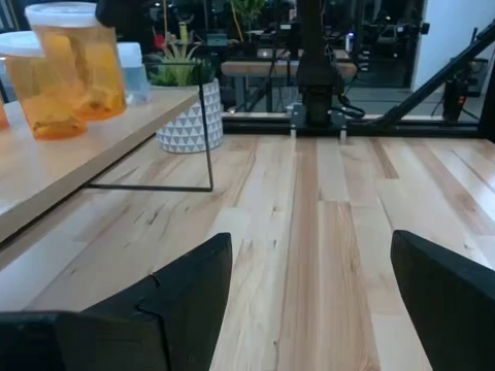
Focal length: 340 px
[request] If this image had been mistakenly mirrored left-to-right, on which side of the white cap seen at (x=17, y=44) would the white bottle seen at (x=136, y=82) appear, right or left?
[reply] left
[request] Would the NumPy slice img[:, img.shape[1] // 2:] include the white cap seen at (x=17, y=44)?
[reply] no
[request] Which sideways direction, left or right, would bring the gripper nearer to the white bottle seen at (x=136, y=82) as the camera sees it?
[reply] left
